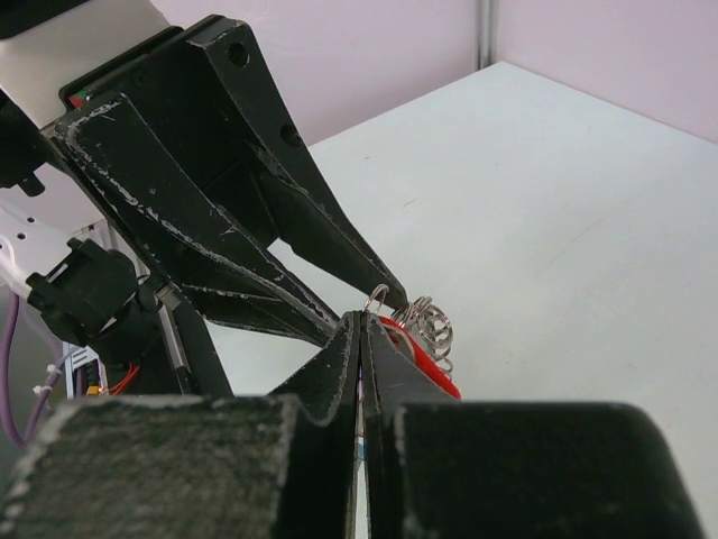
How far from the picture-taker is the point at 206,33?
148 millimetres

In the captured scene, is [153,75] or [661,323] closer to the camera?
[153,75]

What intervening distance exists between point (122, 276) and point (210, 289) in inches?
12.10

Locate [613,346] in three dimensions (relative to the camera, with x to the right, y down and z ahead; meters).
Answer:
(0.238, 0.071, 0.416)

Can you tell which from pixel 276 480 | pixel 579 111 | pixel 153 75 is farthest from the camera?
pixel 579 111

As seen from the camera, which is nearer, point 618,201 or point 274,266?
point 274,266

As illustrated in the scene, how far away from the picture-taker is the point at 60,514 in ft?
0.10

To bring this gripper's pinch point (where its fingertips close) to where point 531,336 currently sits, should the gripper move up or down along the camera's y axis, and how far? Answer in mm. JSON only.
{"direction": "down", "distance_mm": 47}

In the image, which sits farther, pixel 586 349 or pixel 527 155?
pixel 527 155

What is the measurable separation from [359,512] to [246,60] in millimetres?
149

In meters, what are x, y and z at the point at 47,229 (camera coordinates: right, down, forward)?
(-0.292, -0.039, 0.400)

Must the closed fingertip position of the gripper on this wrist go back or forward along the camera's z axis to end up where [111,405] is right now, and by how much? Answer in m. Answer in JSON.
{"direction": "back", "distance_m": 0.114}

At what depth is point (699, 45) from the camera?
55.7 cm

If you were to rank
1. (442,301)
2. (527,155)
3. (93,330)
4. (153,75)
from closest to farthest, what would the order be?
(153,75) < (93,330) < (442,301) < (527,155)

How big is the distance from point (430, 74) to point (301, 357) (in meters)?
0.65

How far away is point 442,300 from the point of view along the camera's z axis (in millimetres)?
488

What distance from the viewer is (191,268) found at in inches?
6.94

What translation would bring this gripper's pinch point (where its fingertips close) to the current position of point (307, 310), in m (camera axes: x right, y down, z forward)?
(-0.019, -0.003, 0.012)

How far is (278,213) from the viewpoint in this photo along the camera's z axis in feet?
0.63

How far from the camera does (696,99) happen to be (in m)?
0.59

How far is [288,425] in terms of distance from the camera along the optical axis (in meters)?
0.04

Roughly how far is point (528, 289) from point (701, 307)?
0.16m

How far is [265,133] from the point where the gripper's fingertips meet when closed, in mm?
77

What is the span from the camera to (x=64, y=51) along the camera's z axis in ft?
0.45

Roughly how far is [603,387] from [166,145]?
39.8 cm

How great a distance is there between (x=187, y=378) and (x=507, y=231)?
408mm

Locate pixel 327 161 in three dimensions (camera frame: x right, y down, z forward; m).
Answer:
(-0.061, -0.182, 0.719)
